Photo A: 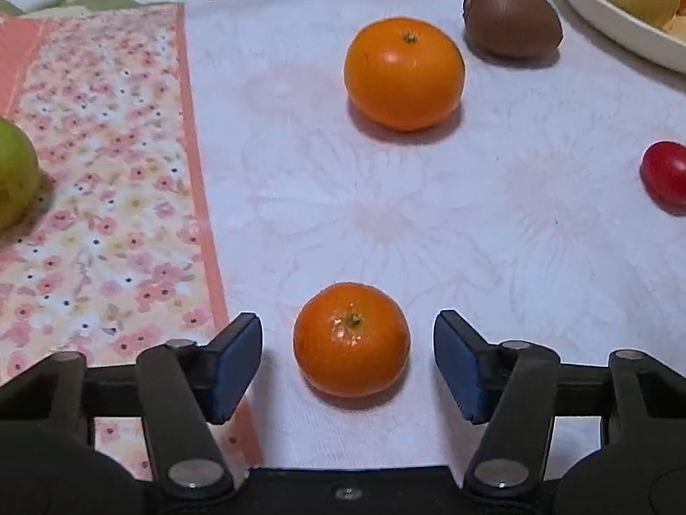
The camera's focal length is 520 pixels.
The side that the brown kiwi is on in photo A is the right.
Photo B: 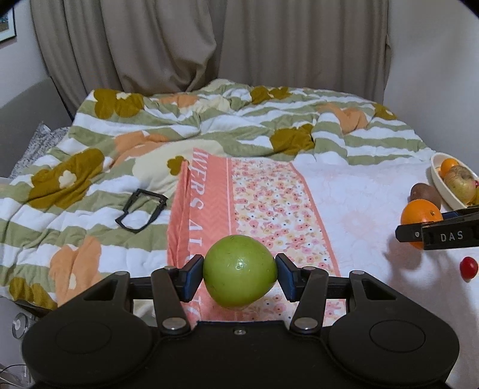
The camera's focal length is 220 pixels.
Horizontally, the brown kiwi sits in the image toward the right.
